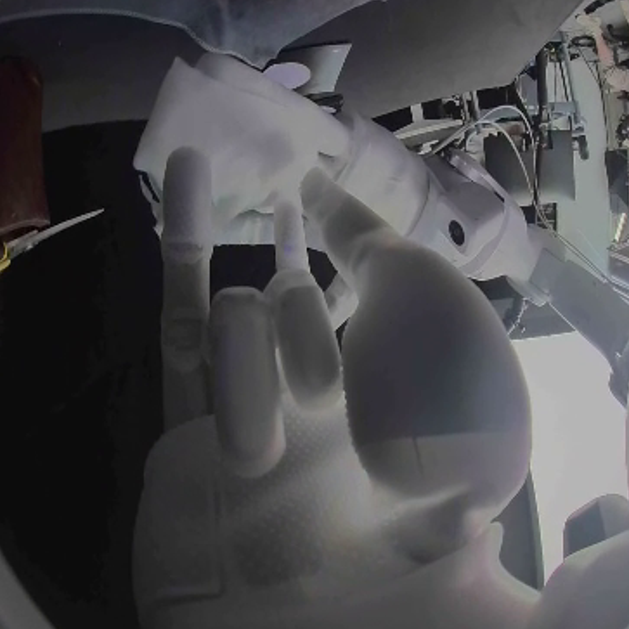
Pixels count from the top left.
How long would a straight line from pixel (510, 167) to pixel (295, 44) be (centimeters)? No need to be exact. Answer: 139 cm
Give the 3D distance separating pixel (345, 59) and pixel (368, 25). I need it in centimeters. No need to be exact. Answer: 8 cm
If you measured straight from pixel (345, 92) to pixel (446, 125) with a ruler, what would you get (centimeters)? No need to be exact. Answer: 129 cm
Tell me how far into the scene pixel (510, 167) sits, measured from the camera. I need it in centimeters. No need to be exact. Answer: 90 cm
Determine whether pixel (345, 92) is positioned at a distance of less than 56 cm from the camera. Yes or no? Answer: yes
